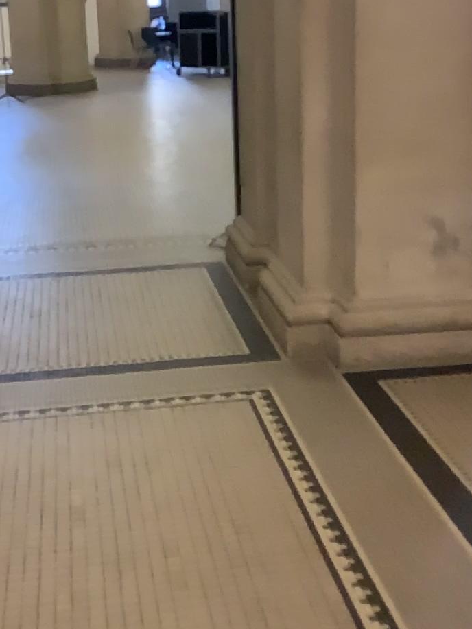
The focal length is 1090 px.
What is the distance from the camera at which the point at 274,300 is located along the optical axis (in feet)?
16.1

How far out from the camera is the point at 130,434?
12.9ft

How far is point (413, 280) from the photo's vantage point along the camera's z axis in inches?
178

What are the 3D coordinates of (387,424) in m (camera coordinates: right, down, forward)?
(0.54, 0.39, 3.99)

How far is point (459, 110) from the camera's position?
4.35 metres

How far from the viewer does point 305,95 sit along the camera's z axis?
4570 mm

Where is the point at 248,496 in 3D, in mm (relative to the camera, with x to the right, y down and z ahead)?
(38, 563, 3449)

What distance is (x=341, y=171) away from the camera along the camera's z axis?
4400 mm

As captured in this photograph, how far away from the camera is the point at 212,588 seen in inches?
116

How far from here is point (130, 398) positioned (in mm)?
4259

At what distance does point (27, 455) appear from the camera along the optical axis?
148 inches
